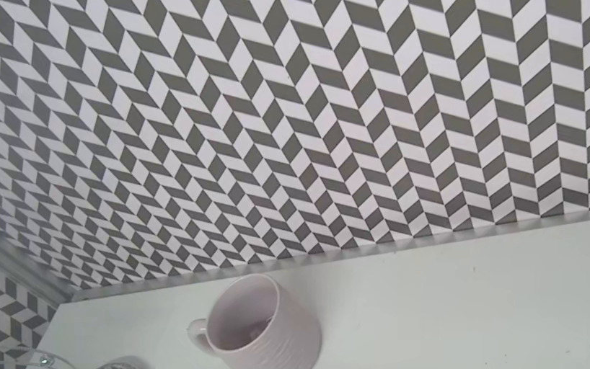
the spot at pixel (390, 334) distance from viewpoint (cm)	50
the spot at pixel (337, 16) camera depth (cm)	43
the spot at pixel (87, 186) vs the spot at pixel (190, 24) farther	spot at pixel (87, 186)
